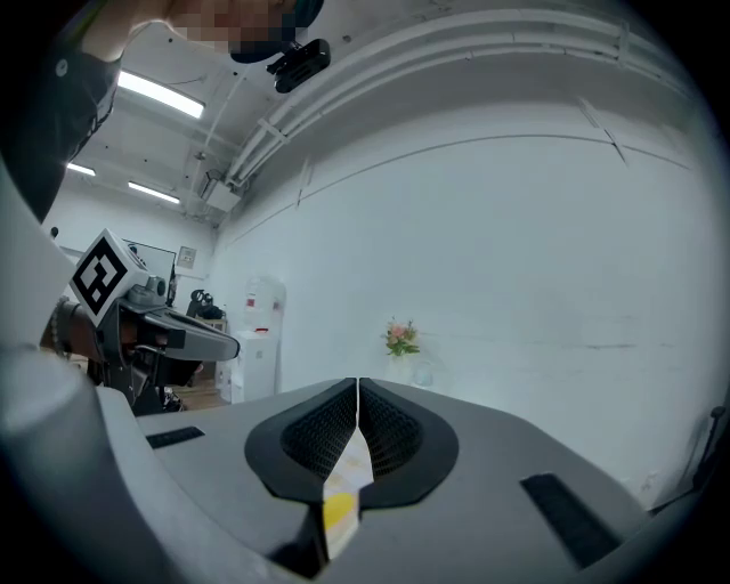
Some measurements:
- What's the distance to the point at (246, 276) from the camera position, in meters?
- 1.97m, roughly.
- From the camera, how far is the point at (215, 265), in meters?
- It's 3.59m away.
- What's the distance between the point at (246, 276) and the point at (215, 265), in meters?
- approx 2.84m
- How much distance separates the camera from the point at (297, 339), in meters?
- 1.18m.
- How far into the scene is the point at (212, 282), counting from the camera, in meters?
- Its depth is about 3.44m.
